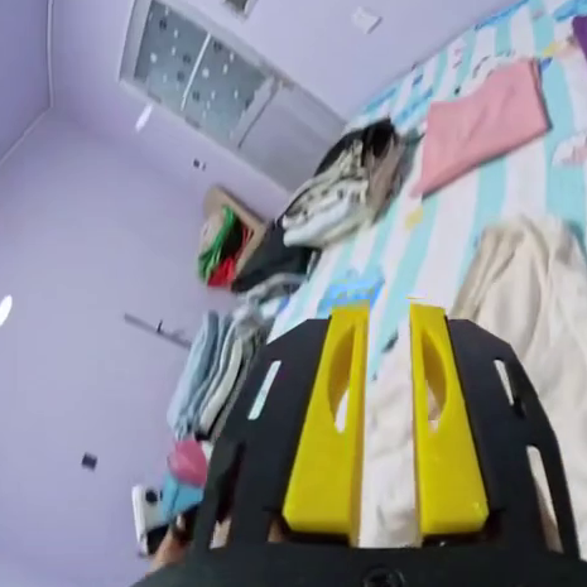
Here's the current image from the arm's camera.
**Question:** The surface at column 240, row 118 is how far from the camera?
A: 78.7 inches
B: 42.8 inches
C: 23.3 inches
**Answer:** A

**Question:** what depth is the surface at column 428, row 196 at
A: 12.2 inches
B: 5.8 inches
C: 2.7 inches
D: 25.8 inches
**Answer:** D

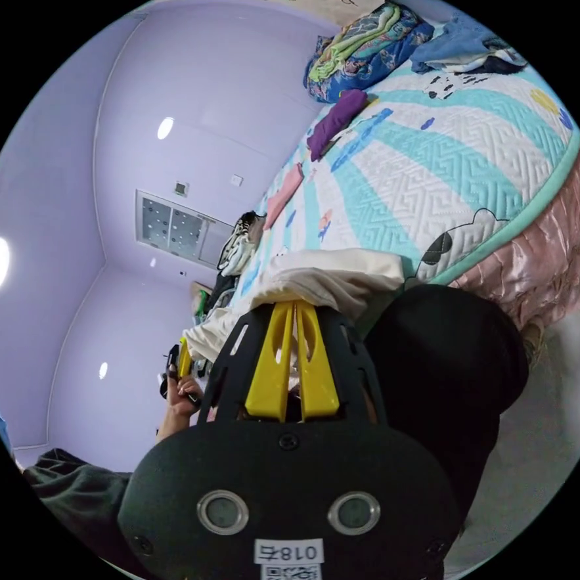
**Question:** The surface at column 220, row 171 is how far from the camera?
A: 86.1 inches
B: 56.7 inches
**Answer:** B

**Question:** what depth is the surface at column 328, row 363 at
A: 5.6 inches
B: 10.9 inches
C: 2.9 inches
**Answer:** C

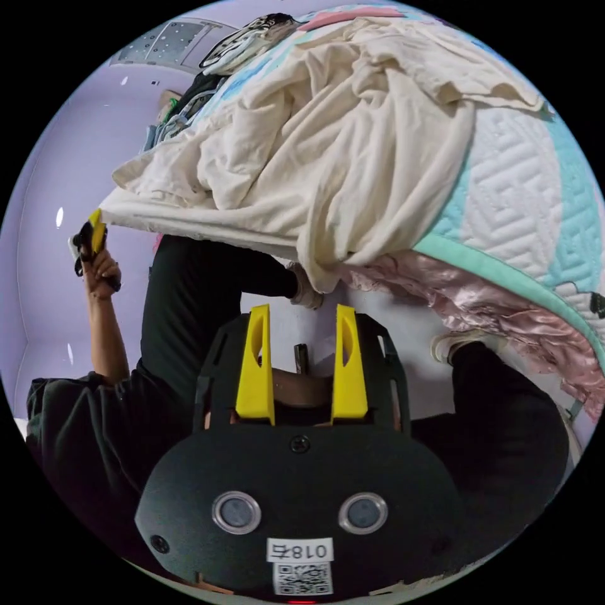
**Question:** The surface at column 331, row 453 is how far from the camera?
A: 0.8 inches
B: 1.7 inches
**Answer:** B

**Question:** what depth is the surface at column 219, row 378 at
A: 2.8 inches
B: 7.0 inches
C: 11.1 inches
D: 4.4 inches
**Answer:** A

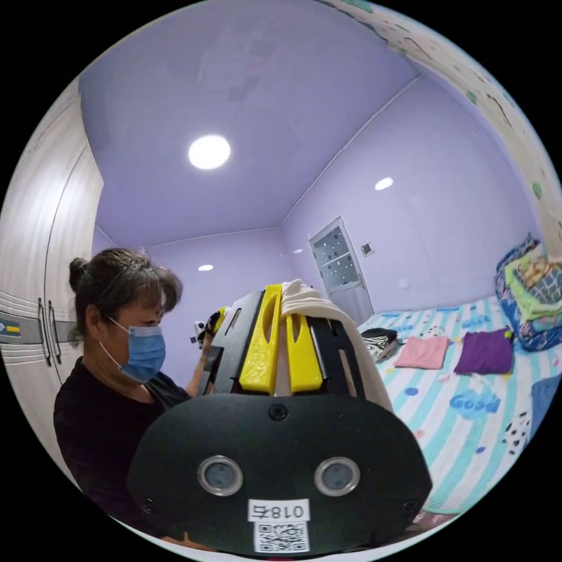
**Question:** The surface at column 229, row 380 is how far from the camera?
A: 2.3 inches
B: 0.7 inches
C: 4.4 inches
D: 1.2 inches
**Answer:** A

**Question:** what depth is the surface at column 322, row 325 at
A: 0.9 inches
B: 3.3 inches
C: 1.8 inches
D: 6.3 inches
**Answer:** B

